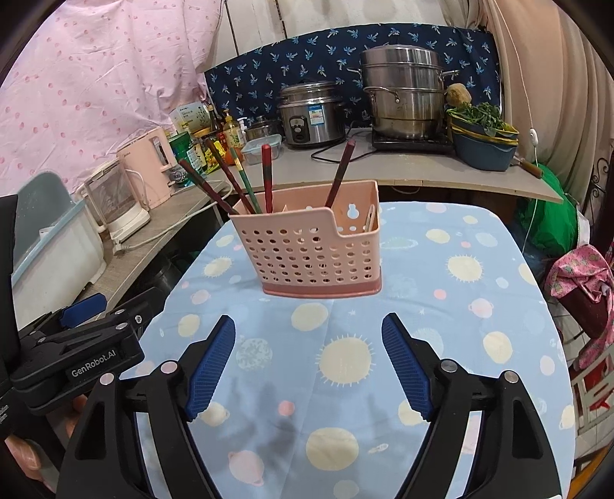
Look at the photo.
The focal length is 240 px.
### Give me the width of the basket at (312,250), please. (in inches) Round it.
The basket at (312,250): about 7 inches.

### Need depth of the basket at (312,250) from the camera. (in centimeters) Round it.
The basket at (312,250) sits about 29 centimeters away.

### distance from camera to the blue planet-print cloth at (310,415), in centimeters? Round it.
About 22 centimeters.

